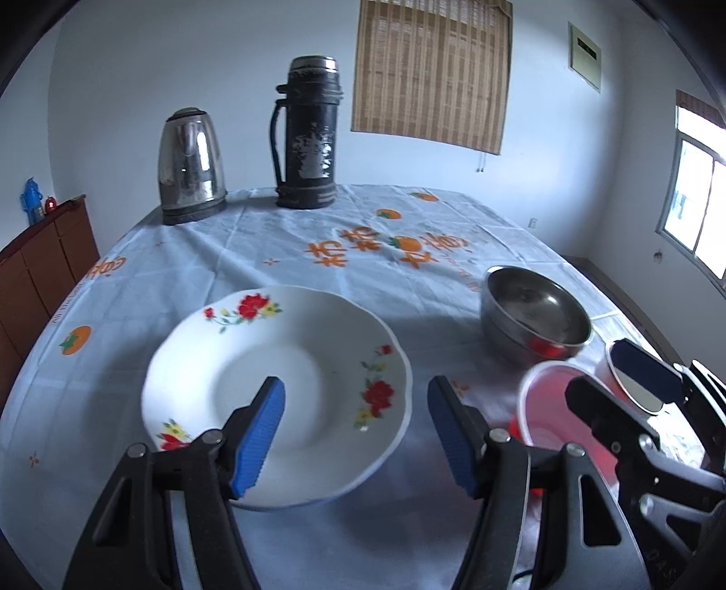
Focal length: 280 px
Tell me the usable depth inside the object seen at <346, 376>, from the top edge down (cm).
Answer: 3
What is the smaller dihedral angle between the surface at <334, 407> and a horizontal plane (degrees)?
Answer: 21
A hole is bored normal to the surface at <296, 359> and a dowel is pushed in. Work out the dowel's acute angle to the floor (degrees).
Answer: 81
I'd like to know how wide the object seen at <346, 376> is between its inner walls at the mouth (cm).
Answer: 16
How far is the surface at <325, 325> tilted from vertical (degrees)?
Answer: 54
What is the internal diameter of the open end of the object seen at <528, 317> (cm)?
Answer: 11
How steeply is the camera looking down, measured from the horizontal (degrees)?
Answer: 35
